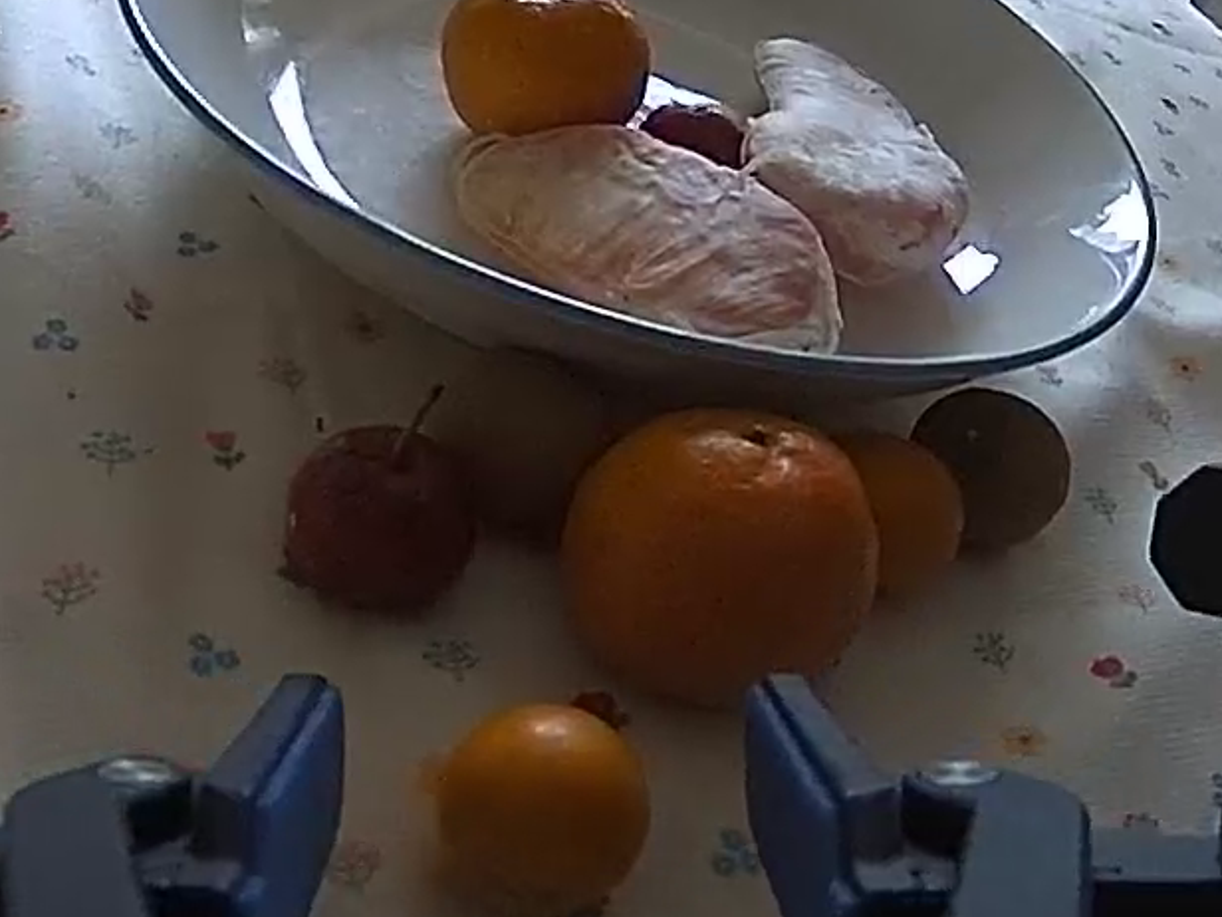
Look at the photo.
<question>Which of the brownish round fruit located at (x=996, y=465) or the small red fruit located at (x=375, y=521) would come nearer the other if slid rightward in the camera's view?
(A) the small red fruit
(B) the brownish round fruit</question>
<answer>A</answer>
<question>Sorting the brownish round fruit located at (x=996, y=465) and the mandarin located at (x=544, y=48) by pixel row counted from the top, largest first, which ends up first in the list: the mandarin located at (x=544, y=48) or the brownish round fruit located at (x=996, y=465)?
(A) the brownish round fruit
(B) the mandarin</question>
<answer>A</answer>
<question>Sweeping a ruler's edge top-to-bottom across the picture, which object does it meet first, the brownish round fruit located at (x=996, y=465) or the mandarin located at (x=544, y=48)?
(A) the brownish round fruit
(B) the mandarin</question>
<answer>B</answer>
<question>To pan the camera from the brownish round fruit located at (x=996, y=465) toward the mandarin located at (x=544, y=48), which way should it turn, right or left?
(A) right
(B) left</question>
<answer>B</answer>
